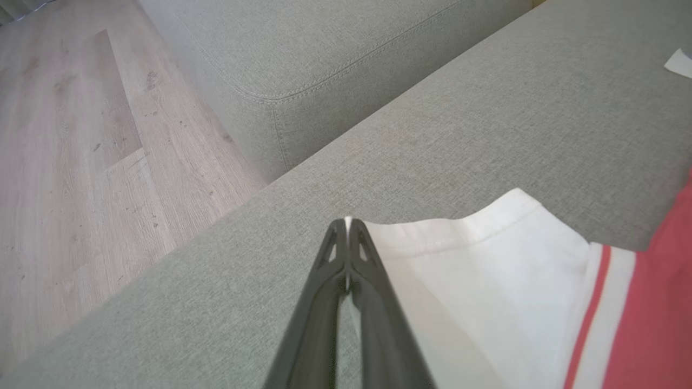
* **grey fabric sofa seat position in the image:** (486, 108)
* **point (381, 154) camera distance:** 21.1 cm.
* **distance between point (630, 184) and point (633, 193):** 0.6 cm.
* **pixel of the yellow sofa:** No yellow sofa in this image.
